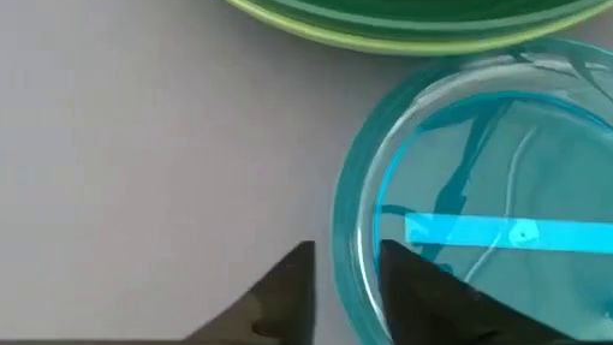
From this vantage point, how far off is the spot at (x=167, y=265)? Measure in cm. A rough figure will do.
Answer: 16
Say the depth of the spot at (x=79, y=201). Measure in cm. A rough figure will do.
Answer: 16
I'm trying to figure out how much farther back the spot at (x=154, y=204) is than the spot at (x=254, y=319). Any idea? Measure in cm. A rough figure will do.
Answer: 10
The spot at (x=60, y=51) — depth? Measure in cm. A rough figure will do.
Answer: 17
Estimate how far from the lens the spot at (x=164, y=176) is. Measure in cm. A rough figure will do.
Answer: 16
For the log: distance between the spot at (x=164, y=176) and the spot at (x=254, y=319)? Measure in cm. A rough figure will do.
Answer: 12
